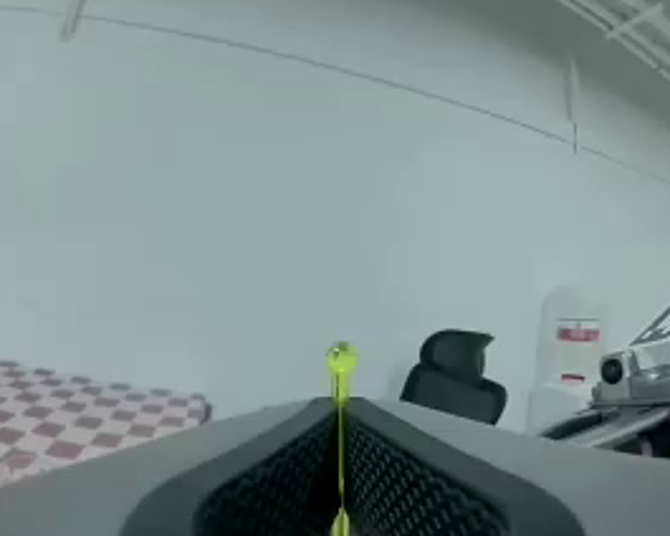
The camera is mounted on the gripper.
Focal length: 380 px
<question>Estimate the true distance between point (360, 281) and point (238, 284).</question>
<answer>1.5 feet.</answer>
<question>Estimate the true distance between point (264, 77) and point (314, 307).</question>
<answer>3.1 feet.</answer>
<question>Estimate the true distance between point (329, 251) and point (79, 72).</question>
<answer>4.0 feet.</answer>
